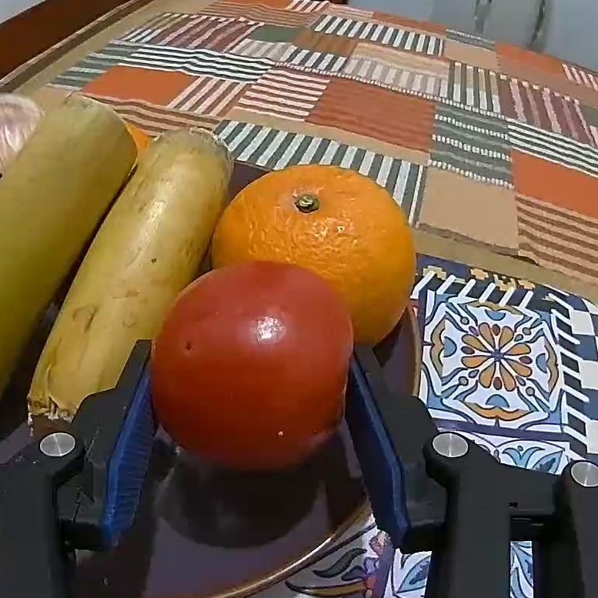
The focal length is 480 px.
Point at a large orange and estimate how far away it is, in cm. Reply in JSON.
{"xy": [327, 220], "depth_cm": 13.2}
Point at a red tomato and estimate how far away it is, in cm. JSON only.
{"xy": [250, 355], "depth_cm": 9.1}
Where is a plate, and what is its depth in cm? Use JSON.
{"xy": [212, 536], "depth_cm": 11.1}
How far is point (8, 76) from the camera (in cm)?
80.1
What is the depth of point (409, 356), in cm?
14.4
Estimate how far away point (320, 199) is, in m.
0.137
